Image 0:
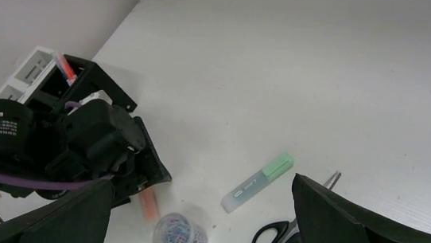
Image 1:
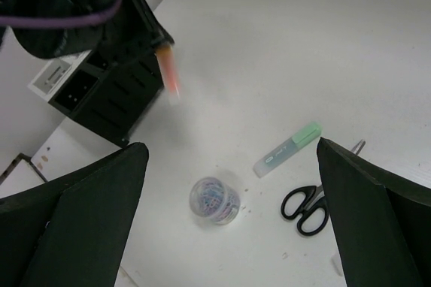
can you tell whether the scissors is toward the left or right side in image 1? right
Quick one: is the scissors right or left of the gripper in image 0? right
